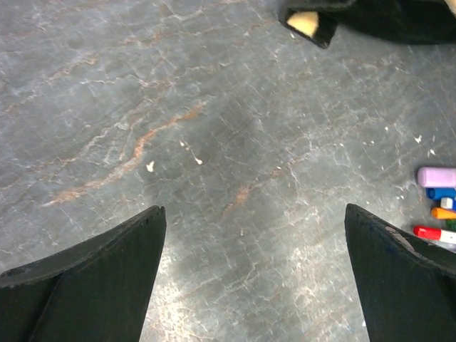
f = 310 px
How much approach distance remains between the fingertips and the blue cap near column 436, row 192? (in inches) 5.1in.
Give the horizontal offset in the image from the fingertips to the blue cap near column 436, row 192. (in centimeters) Right: 21.5cm.
